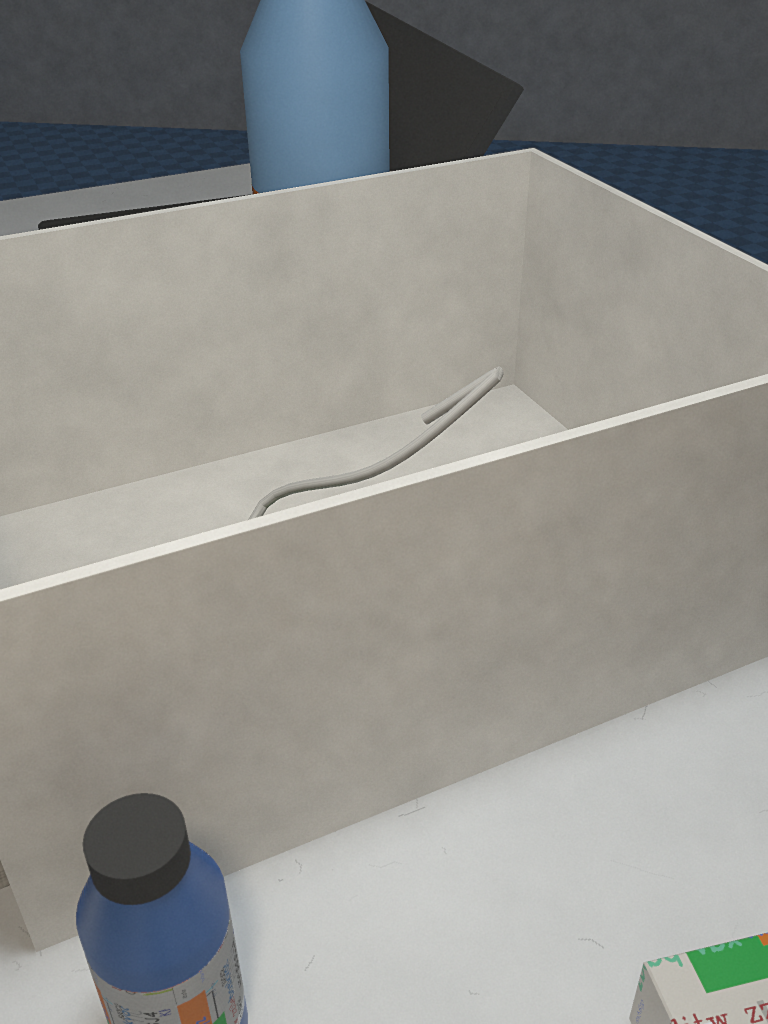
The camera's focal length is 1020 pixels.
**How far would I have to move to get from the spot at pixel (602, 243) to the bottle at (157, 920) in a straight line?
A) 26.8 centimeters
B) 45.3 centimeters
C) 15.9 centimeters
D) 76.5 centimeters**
B

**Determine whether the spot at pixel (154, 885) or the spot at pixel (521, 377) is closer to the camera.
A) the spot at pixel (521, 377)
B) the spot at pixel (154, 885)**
B

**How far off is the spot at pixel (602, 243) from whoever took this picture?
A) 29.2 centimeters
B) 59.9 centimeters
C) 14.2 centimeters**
B

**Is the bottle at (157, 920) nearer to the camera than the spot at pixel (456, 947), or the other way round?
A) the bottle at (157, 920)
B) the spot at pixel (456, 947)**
A

